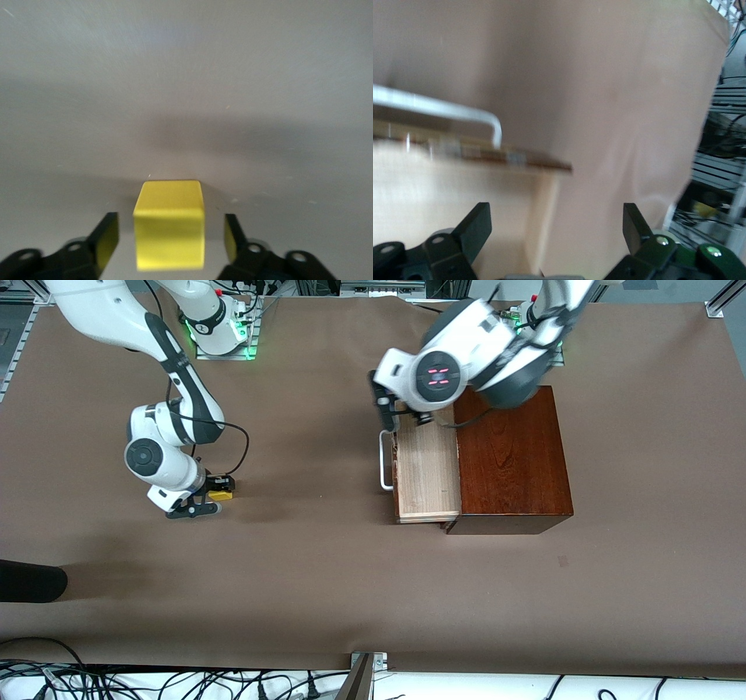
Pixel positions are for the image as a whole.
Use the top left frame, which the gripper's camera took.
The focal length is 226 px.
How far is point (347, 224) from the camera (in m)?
0.220
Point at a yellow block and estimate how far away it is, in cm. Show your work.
Position in the image: (169, 232)
Opposite edges: (134, 226), (204, 224)
Size in pixels = √((204 − 134)² + (226 − 224)²) = 70 px
Physical size ≈ 5.0 cm
Distance = focal length × physical size / size in pixels = 226 × 5.0 / 70 = 16.1 cm
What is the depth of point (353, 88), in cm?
18.8
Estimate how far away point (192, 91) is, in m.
0.186
